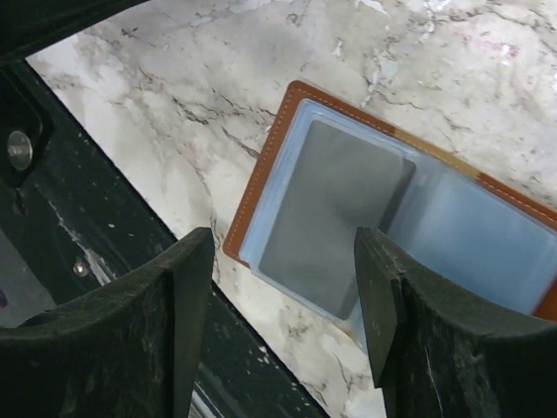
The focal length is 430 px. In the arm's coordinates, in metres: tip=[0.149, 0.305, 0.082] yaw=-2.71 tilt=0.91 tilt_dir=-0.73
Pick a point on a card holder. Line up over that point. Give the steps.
Card holder: pixel (349, 174)
Where the gripper would land: (346, 214)
Offset right in the image: about 0.001 m
Offset up in the image: about 0.018 m
Image right, in the arm's axes = (cos(yaw), sin(yaw)) = (cos(-2.71), sin(-2.71)) = (-0.908, -0.418)
Image up, in the arm's axes = (-sin(yaw), cos(yaw)) = (0.418, -0.908)
Move = offset right * image right + offset up * image up = 0.001 * (-0.908, -0.418) + 0.018 * (0.418, -0.908) = (0.007, -0.017) m
New position = tip + move = (0.149, 0.305) + (0.007, -0.017) = (0.156, 0.288) m
Length of the move = sqrt(0.007^2 + (-0.017)^2) = 0.018 m
Lined up before the move (within 0.02 m)? 0.018 < 0.02, so yes
